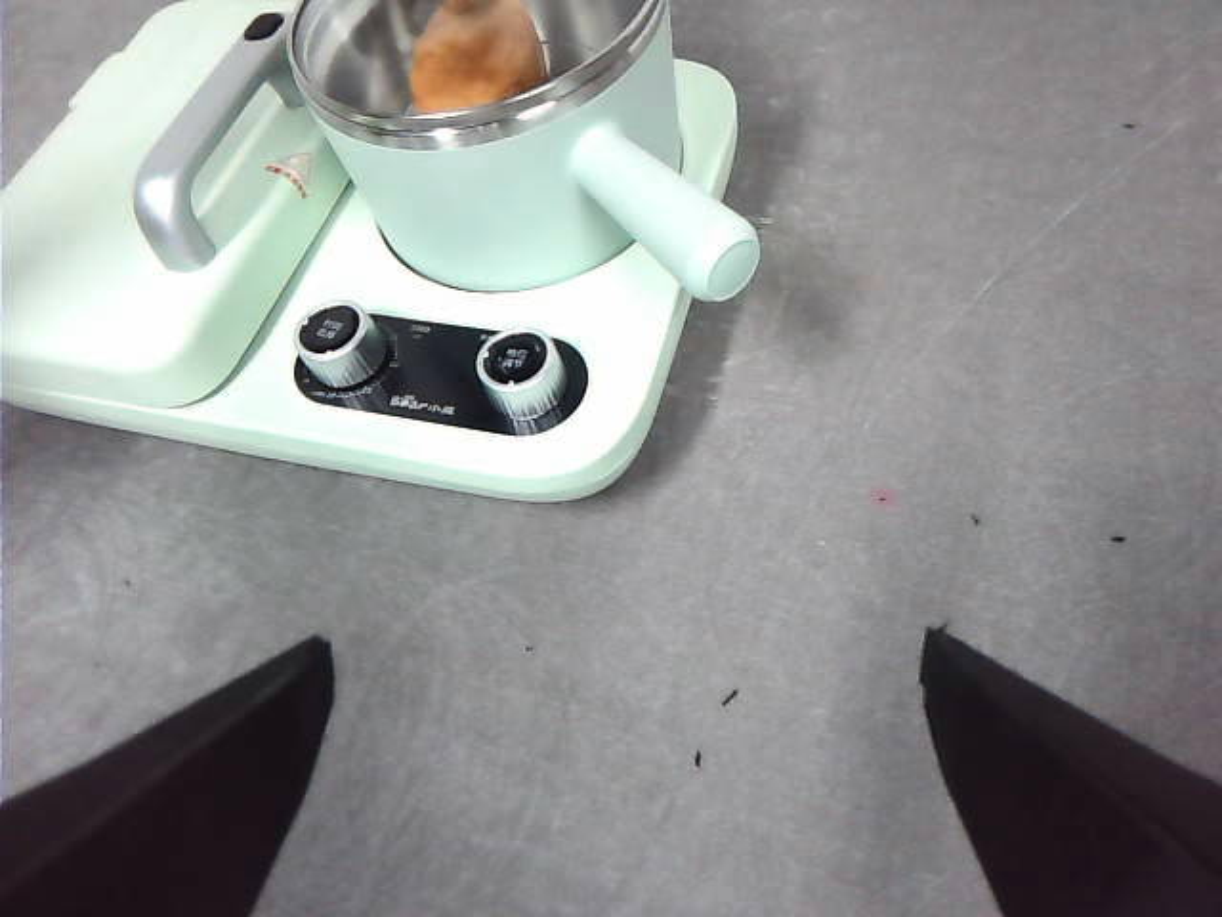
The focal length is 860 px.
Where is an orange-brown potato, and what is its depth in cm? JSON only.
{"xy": [478, 56], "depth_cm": 35.3}
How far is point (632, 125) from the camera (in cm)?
34.2
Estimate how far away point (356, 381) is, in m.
0.37
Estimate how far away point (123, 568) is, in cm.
41.1
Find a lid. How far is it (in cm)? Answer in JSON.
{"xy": [111, 325], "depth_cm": 36.9}
